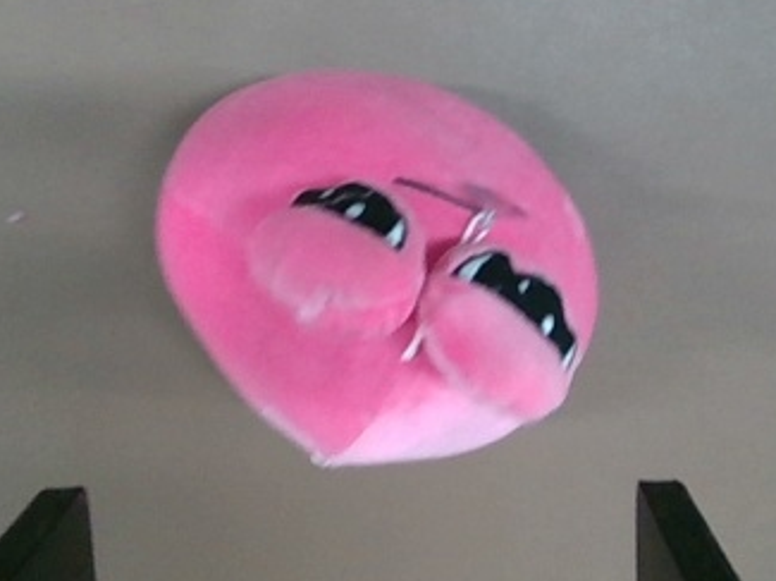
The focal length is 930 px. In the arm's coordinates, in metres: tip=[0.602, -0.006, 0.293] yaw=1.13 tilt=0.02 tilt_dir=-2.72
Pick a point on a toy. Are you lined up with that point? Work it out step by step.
Toy: at (380, 266)
Going straight down, the gripper lands at: (392, 320)
Error right in the picture ≈ -0.004 m
Error up in the picture ≈ 0.017 m
Picture right, in the arm's axes = (cos(yaw), sin(yaw)) = (cos(1.13), sin(1.13)) = (0.427, 0.904)
Picture up, in the arm's axes = (-sin(yaw), cos(yaw)) = (-0.904, 0.427)
Move = error right × picture right + error up × picture up = -0.004 × (0.427, 0.904) + 0.017 × (-0.904, 0.427) = (-0.017, 0.004) m
Target = tip + move = (0.602, -0.006) + (-0.017, 0.004) = (0.585, -0.002) m
Distance to move = √((-0.017)² + 0.004²) = 0.017 m
Lined up (within 0.02 m)? 0.017 < 0.02, so yes
